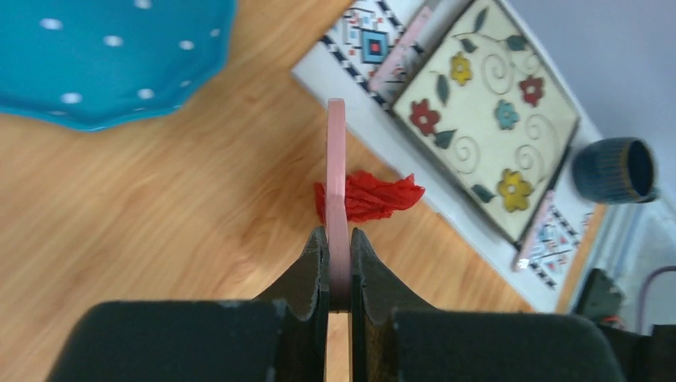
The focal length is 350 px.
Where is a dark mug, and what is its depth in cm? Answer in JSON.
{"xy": [613, 163], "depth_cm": 40.8}
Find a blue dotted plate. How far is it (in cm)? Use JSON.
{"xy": [106, 60], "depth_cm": 23.1}
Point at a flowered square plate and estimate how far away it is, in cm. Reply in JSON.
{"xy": [489, 115], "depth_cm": 37.9}
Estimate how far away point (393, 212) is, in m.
0.332
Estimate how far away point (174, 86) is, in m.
0.248
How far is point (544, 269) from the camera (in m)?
0.416
